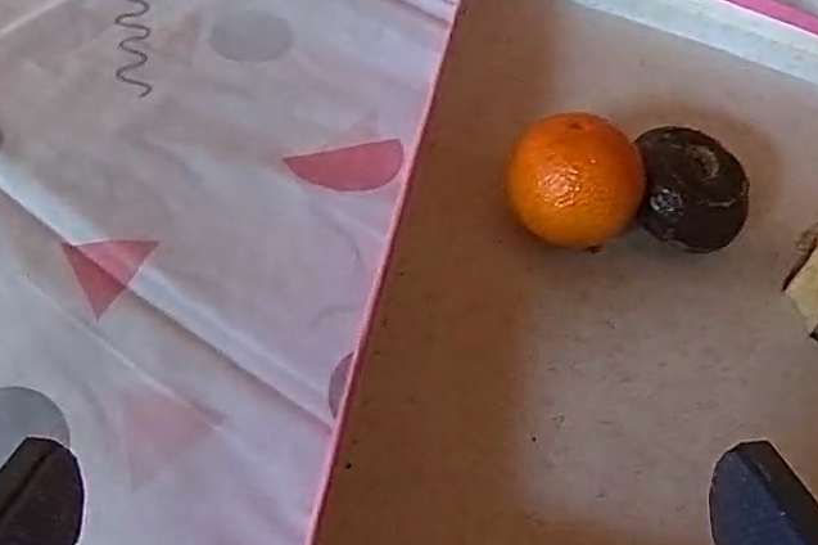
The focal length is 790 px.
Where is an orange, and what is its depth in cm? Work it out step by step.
Position in the image: (575, 171)
Opposite edges: (506, 179), (643, 179)
Apparent size = 643 − 506 = 137 px
Real size ≈ 3.9 cm
Depth = focal length × real size ÷ apparent size = 790 × 3.9 ÷ 137 = 22.5 cm
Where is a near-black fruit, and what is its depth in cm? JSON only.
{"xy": [696, 188], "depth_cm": 22.2}
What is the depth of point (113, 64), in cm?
25.4
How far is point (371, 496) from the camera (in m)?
0.168
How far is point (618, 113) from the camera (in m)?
0.276
